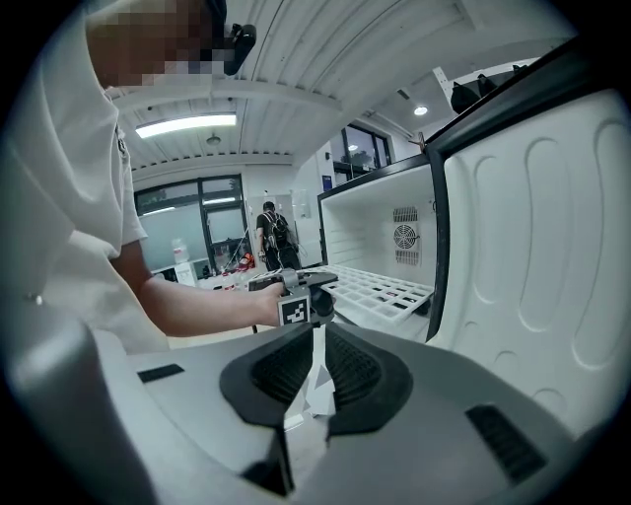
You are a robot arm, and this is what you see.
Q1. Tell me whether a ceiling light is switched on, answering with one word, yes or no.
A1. Yes

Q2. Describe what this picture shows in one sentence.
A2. A fisheye view from a gripper shows a person in a white shirt holding a device beside an open white cabinet with a rack inside, while someone in dark clothes stands in the background of the room.

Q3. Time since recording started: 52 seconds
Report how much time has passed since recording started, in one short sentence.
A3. 52 seconds have passed since recording started.

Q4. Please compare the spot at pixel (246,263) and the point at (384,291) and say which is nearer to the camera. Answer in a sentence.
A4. The point at (384,291) is nearer.

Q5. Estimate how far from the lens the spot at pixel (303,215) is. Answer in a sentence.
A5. That's 3.23 metres.

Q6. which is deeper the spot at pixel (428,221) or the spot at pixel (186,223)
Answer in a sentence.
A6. The farther one is the spot at pixel (186,223).

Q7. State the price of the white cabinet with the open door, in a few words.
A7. Can't tell from the photo.

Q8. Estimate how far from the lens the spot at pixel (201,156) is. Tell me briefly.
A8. Estimated at 2.24 metres.

